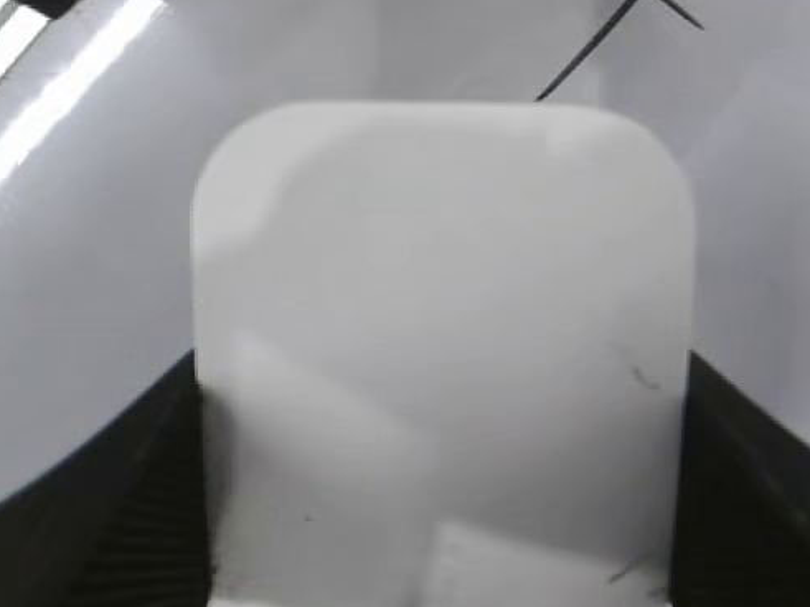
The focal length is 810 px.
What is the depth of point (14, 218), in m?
0.263
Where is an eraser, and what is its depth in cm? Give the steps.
Position in the image: (441, 322)
Opposite edges: (198, 376), (687, 376)
Size in the image = 687 − 198 = 489 px
Real size ≈ 6.2 cm
Depth = focal length × real size / size in the image = 810 × 6.2 / 489 = 10.3 cm
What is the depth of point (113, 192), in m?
0.259
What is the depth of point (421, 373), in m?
0.101
